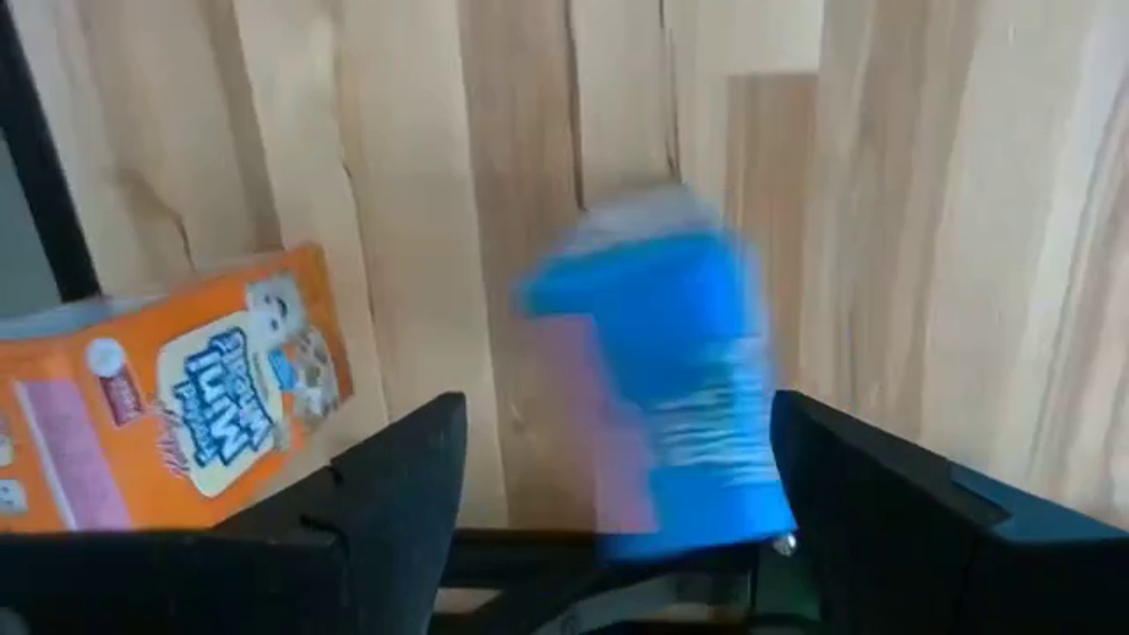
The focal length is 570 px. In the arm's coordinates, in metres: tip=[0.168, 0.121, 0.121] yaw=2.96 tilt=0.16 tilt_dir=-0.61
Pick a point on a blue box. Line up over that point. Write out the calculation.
Blue box: at (662, 381)
Spot straight below the gripper: (635, 378)
Offset right in the image ≈ 0.005 m
Offset up in the image ≈ -0.001 m
Image right, in the arm's axes = (cos(yaw), sin(yaw)) = (cos(2.96), sin(2.96)) = (-0.984, 0.181)
Image up, in the arm's axes = (-sin(yaw), cos(yaw)) = (-0.181, -0.984)
Move = offset right × image right + offset up × image up = 0.005 × (-0.984, 0.181) + (-0.001) × (-0.181, -0.984) = (-0.005, 0.002) m
Goal = tip + move = (0.168, 0.121) + (-0.005, 0.002) = (0.163, 0.123) m
Length of the move = √((-0.005)² + 0.002²) = 0.005 m
Lined up before moving (within 0.02 m)? 0.005 < 0.02, so yes
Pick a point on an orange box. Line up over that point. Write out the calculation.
Orange box: at (177, 415)
Spot straight below the gripper: (635, 378)
Offset right in the image ≈ -0.135 m
Offset up in the image ≈ -0.027 m
Image right, in the arm's axes = (cos(yaw), sin(yaw)) = (cos(2.96), sin(2.96)) = (-0.984, 0.181)
Image up, in the arm's axes = (-sin(yaw), cos(yaw)) = (-0.181, -0.984)
Move = offset right × image right + offset up × image up = -0.135 × (-0.984, 0.181) + (-0.027) × (-0.181, -0.984) = (0.138, 0.002) m
Goal = tip + move = (0.168, 0.121) + (0.138, 0.002) = (0.306, 0.123) m
Length of the move = √(0.138² + 0.002²) = 0.138 m
Lined up before moving (within 0.02 m)? 0.138 ≥ 0.02, so no
